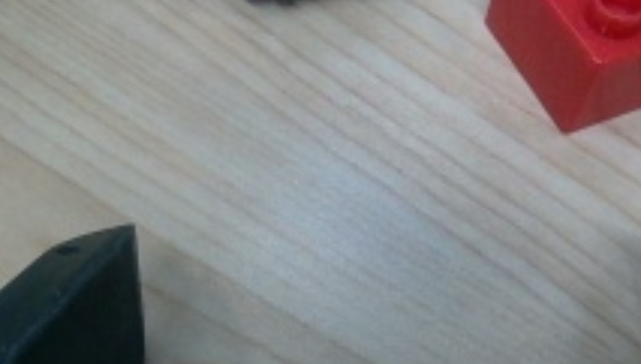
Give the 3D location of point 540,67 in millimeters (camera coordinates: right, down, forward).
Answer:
(41, -21, 123)

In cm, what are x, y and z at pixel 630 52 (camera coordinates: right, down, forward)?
(5.1, -2.1, 10.9)

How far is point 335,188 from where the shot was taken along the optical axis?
0.12 m

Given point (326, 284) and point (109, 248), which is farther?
point (326, 284)

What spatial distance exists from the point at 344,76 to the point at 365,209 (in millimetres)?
30

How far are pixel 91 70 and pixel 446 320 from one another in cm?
8.4

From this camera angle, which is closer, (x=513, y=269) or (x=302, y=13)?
(x=513, y=269)

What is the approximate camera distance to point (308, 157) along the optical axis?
0.395 feet

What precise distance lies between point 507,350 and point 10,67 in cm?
10.9

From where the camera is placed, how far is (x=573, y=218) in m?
0.11

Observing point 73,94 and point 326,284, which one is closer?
point 326,284

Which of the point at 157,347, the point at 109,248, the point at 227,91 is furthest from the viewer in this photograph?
the point at 227,91

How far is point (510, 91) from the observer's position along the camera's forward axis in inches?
5.03

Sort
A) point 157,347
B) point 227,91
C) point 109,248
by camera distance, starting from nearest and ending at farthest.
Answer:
point 109,248 → point 157,347 → point 227,91

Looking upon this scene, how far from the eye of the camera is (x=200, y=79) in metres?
0.13

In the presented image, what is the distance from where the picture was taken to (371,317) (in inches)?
4.07

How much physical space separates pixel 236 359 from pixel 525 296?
1.87 inches

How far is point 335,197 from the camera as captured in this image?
0.380 feet

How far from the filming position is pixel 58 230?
113 mm

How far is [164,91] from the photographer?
130 millimetres

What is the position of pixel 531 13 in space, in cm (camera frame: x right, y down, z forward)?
(3.8, -3.0, 12.1)

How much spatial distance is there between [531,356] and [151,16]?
101 millimetres

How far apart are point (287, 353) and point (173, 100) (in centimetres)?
5.6
